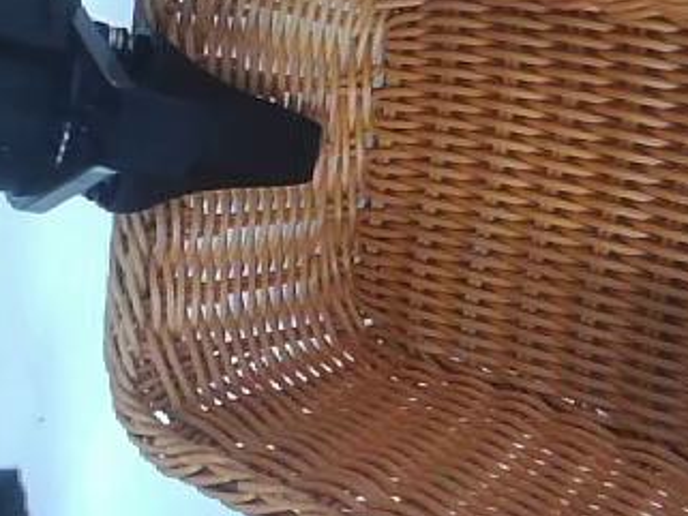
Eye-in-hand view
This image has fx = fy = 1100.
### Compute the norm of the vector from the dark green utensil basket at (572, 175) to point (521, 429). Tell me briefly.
I don't see any dark green utensil basket in this image.

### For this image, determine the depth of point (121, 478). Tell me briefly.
Close to 48.1 cm.

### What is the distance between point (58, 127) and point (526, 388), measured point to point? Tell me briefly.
Straight line: 15.7 cm.

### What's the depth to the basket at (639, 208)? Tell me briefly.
Approximately 30.9 cm.

